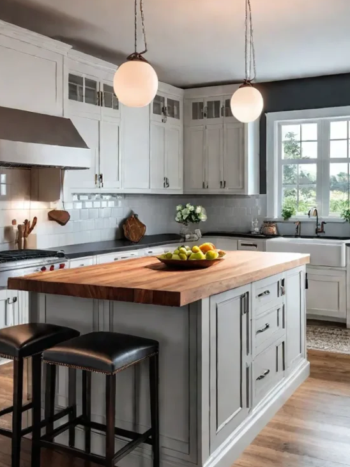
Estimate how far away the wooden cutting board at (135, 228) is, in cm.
627.3
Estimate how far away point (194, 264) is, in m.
3.045
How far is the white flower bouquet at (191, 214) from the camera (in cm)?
657.4
